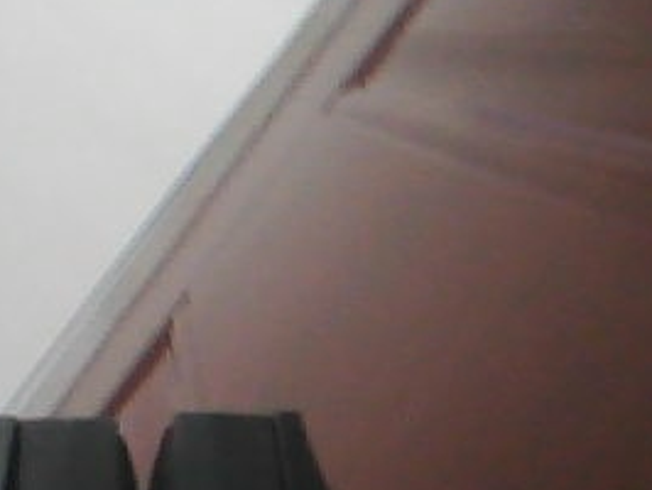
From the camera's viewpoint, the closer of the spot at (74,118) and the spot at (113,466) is the spot at (113,466).
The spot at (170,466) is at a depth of 9.6 centimetres.
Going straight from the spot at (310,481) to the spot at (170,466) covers 1.1 centimetres.
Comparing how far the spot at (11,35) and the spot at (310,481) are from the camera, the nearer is the spot at (310,481).
